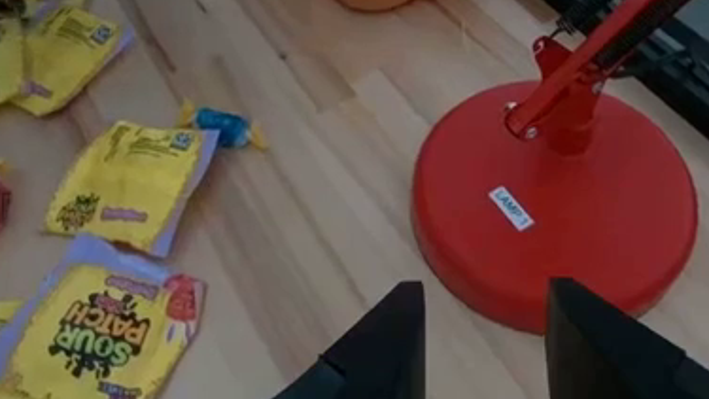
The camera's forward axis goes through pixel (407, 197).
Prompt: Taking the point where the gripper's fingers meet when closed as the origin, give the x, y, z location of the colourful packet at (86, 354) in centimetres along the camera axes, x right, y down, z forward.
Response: (-15.7, 5.2, 16.6)

